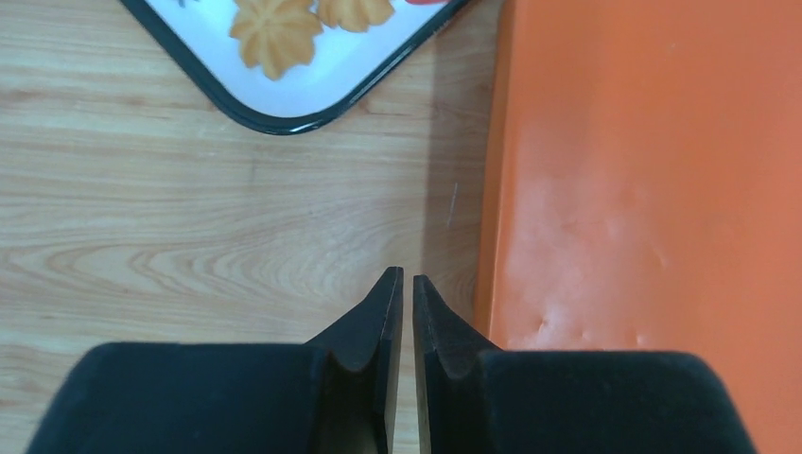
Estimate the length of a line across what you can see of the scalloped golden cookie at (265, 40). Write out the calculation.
Real span ≈ 3.5 cm
Endpoints: (239, 40), (312, 40)
Span in pixels = 312 - 239 = 73 px
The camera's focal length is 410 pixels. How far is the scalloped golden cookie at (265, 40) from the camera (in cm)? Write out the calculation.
Depth = focal length * real span / span in pixels = 410 * 3.5 / 73 = 19.7 cm
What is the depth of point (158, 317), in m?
0.21
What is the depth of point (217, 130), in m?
0.20
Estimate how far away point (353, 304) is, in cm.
21.6
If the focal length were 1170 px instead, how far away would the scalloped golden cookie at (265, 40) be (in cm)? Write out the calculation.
Depth = focal length * real span / span in pixels = 1170 * 3.5 / 73 = 56.1 cm
